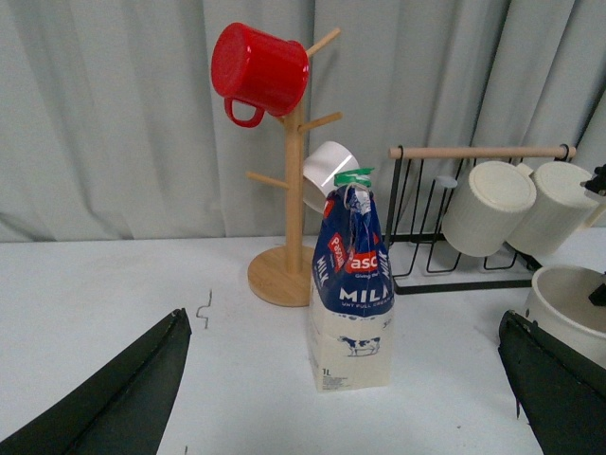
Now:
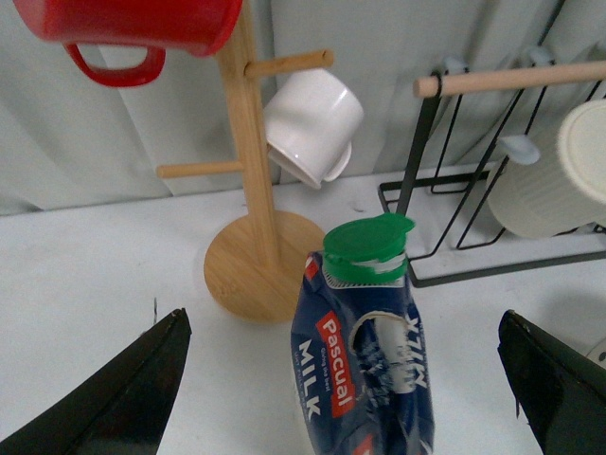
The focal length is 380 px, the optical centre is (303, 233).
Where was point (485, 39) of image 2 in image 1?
[433, 138]
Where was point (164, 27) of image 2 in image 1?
[270, 97]
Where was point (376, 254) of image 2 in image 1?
[355, 172]
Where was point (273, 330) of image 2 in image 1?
[293, 310]
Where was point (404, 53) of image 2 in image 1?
[385, 143]
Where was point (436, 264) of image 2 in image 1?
[412, 281]
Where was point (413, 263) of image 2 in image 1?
[396, 278]
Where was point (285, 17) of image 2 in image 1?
[317, 116]
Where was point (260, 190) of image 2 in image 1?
[296, 204]
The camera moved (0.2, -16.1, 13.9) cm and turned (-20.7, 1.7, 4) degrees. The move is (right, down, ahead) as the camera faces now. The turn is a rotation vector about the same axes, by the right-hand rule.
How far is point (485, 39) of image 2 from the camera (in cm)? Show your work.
Same point in image 1: (433, 138)
Lens distortion: small
With the camera's turn undone = (433, 138) rotated by (20.7, -1.7, -4) degrees = (430, -39)
Disparity in y = -39 - 39 = -78 px
Pixels from centre = -39 - 233 = -272 px
Depth = (focal length * move down - pixels from centre * move ahead) / disparity = (380 * (-16.1) - (-272) * 13.9) / (-78) = (-6118 - (-3780.8)) / (-78) = -2337.2 / (-78) = 30.0 cm
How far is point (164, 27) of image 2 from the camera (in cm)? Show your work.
Same point in image 1: (270, 97)
Lens distortion: small
With the camera's turn undone = (270, 97) rotated by (20.7, -1.7, -4) degrees = (232, -87)
Disparity in y = -87 - 27 = -114 px
Pixels from centre = -87 - 233 = -320 px
Depth = (focal length * move down - pixels from centre * move ahead) / disparity = (380 * (-16.1) - (-320) * 13.9) / (-114) = (-6118 - (-4448)) / (-114) = -1670 / (-114) = 14.6 cm
